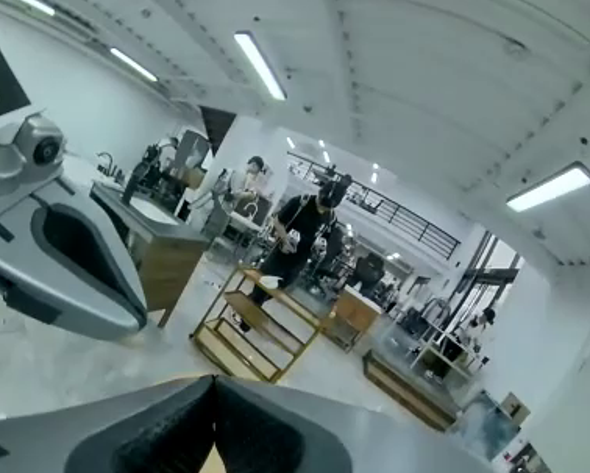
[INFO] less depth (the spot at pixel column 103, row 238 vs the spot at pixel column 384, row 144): the spot at pixel column 103, row 238
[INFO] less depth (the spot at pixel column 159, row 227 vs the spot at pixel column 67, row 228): the spot at pixel column 67, row 228
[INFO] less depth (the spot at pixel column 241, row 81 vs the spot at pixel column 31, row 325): the spot at pixel column 31, row 325
